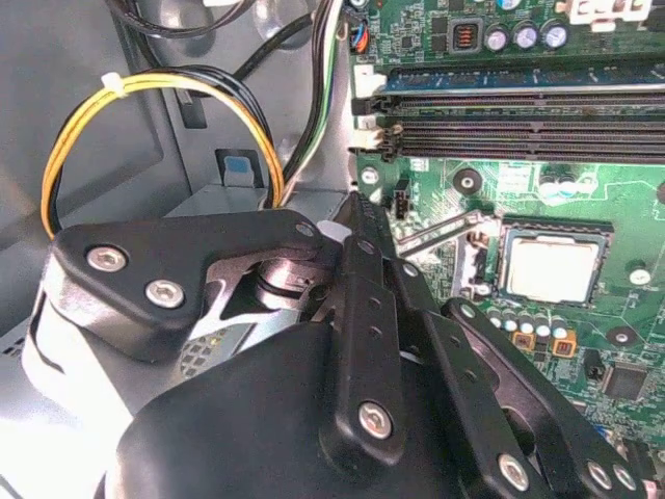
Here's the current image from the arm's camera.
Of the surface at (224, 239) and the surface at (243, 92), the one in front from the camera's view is the surface at (224, 239).
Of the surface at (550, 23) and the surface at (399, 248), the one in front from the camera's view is the surface at (550, 23).
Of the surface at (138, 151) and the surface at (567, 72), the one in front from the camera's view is the surface at (567, 72).
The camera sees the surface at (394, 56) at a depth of 161 millimetres.
